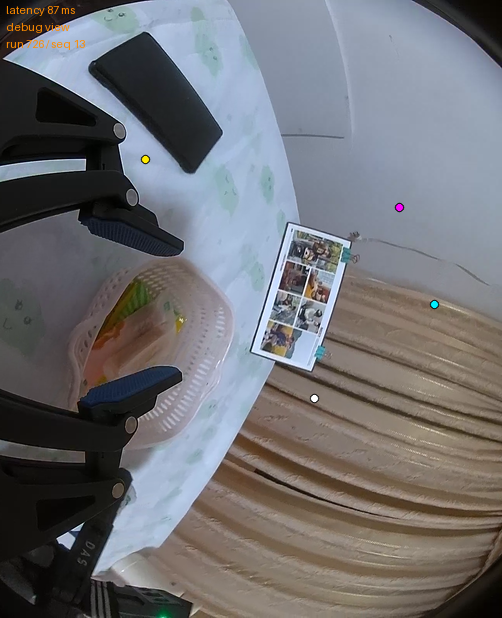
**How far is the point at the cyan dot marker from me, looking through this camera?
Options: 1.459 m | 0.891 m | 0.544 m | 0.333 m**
0.891 m

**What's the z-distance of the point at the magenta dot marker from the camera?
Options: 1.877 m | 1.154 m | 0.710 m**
0.710 m

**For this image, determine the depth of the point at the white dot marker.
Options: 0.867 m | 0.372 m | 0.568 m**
0.867 m

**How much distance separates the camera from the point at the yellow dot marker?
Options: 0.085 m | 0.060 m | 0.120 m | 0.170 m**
0.170 m

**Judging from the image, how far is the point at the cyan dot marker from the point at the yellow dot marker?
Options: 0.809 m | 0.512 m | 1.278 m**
1.278 m

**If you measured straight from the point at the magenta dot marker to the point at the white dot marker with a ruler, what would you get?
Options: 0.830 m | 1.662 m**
0.830 m

